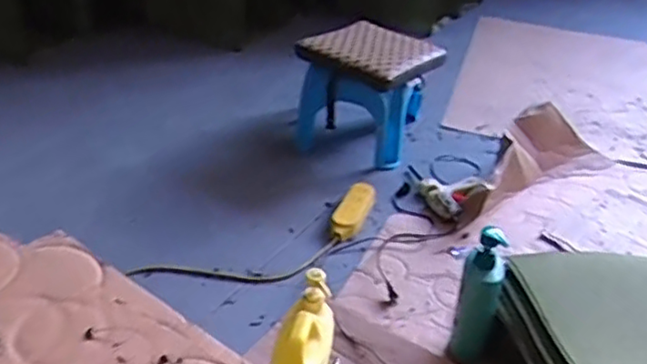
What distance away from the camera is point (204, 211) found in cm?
144.0

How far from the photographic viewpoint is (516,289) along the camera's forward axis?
1.09m

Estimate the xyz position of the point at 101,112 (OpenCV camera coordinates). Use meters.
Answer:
(-0.561, -0.176, 1.665)

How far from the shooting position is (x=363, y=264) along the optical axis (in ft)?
4.33

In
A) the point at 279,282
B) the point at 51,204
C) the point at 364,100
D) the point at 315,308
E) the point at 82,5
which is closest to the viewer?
the point at 315,308

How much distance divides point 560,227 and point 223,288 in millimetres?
744

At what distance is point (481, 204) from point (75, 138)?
3.160 ft

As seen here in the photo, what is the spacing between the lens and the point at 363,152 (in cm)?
165.4

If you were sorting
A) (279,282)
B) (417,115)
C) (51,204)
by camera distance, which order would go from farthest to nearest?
(417,115), (51,204), (279,282)

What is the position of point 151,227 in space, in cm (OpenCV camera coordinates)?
(-37.3, 9.8, 142.9)

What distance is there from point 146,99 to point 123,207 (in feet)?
1.33

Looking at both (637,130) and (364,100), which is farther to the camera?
(637,130)

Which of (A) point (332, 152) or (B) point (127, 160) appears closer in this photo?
(B) point (127, 160)

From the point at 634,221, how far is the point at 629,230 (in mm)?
36

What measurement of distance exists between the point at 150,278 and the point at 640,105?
147.7 cm

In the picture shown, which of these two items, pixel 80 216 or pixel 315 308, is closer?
pixel 315 308

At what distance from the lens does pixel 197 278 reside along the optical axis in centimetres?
124.7

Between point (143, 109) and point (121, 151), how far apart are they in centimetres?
20.4

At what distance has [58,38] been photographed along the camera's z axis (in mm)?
2011

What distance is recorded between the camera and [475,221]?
4.719 feet

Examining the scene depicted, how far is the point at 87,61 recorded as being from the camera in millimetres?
2070

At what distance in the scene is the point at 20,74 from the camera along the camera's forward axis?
1.99m

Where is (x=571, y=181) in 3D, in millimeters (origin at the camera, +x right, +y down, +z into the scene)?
(611, -1, 1624)
